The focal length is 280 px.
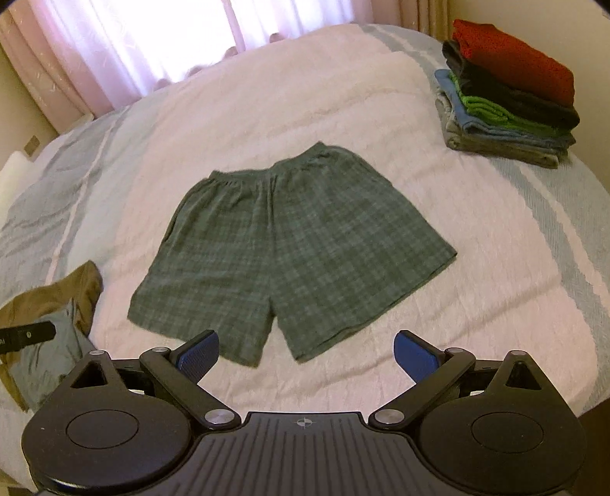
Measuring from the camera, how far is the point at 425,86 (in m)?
0.620

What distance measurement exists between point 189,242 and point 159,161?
1.125ft

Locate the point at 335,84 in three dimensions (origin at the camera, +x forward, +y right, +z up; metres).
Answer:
(0.698, 0.083, 0.448)

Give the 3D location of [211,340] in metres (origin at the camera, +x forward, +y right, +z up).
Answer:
(0.114, -0.039, -0.039)

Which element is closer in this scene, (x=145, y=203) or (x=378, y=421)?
(x=378, y=421)

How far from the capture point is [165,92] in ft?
3.098

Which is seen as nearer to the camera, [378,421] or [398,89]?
[378,421]

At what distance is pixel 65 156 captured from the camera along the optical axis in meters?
0.701

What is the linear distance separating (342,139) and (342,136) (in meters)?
0.012

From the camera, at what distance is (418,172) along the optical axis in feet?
1.604

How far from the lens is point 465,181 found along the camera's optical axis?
0.461 m

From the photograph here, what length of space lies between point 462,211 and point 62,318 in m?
0.766

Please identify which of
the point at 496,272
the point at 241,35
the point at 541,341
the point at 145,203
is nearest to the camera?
the point at 541,341

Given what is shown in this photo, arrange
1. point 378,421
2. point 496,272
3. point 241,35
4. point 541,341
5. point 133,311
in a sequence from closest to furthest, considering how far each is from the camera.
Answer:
1. point 378,421
2. point 541,341
3. point 496,272
4. point 133,311
5. point 241,35

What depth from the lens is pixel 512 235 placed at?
38.7 cm

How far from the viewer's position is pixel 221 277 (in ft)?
1.455

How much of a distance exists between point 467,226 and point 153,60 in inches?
64.47

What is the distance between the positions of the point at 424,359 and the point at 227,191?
1.650ft

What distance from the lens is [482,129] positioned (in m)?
0.422

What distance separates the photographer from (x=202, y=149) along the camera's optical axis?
2.185 feet

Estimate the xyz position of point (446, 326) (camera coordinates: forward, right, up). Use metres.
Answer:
(0.341, 0.189, -0.101)

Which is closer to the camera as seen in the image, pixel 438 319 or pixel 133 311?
pixel 438 319

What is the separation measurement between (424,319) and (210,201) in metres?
0.432
